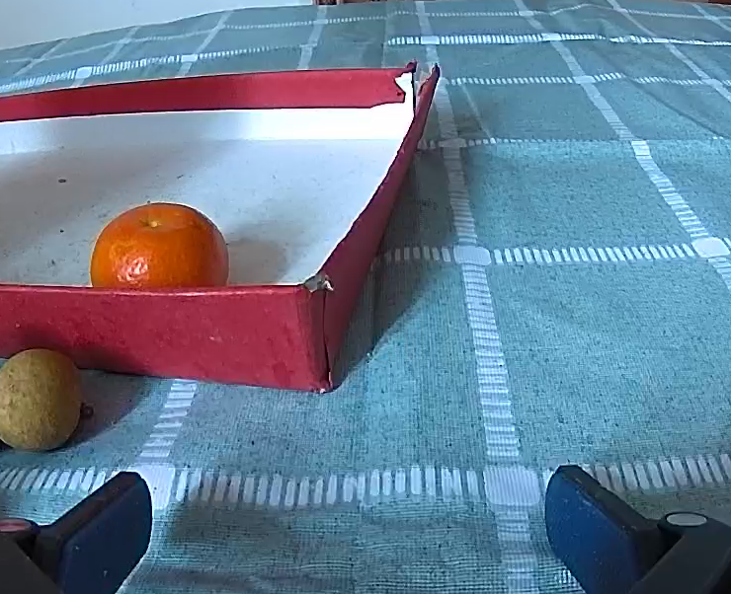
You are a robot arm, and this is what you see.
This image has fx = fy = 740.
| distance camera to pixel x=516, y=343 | 22 centimeters |
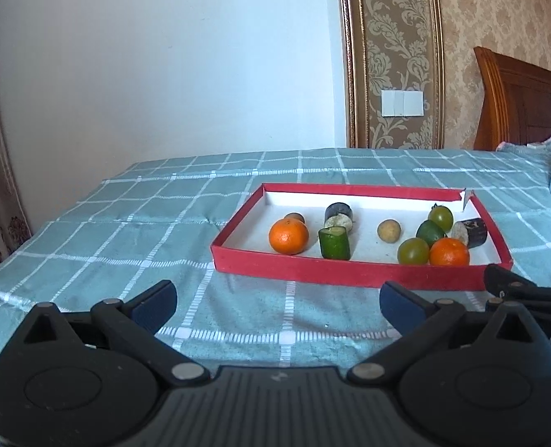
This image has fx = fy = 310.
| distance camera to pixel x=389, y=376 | 6 centimeters |
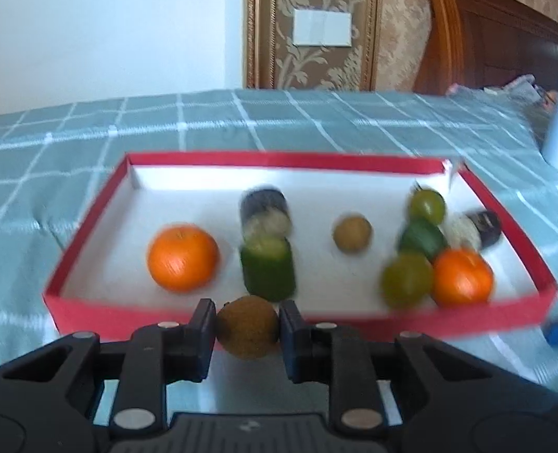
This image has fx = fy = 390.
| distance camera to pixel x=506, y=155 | 49 centimeters |
